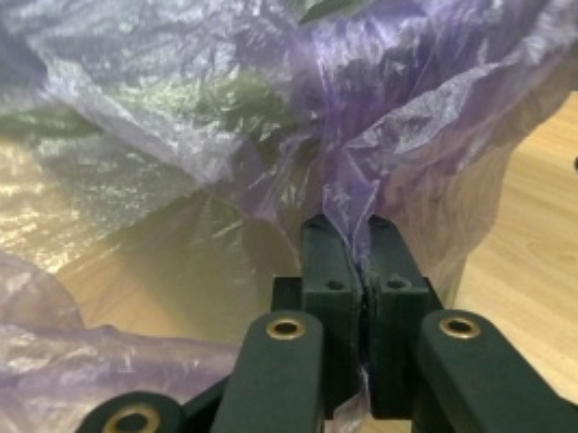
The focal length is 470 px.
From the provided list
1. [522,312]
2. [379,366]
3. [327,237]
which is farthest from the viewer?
[522,312]

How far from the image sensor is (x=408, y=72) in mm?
101

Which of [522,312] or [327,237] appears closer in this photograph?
[327,237]

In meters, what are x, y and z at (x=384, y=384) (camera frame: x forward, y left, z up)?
(0.078, -0.016, -0.028)

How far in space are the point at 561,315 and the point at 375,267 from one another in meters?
0.23

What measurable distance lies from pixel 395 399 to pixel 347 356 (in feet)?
0.04

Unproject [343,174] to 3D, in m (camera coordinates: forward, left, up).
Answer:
(0.111, -0.013, 0.010)

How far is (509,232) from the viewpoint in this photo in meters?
0.30

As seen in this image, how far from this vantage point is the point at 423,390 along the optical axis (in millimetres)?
71

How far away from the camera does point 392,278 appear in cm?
7.9

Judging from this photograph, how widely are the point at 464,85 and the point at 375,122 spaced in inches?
0.79

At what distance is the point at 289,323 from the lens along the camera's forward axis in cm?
7.1

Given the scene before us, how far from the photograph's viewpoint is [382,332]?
76mm

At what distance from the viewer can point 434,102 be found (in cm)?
10.0

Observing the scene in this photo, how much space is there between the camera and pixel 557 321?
25.4 cm

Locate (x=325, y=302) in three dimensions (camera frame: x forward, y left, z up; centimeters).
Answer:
(7.7, -0.6, -1.4)

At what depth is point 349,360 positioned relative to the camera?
79 millimetres

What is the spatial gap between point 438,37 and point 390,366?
2.66 inches

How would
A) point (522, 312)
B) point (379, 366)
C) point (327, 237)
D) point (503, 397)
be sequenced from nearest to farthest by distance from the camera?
point (503, 397) → point (379, 366) → point (327, 237) → point (522, 312)

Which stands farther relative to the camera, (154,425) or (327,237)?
(327,237)

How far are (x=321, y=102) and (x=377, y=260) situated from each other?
0.131 ft

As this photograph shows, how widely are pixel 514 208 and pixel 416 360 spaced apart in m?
0.28

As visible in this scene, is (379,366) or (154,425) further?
(379,366)
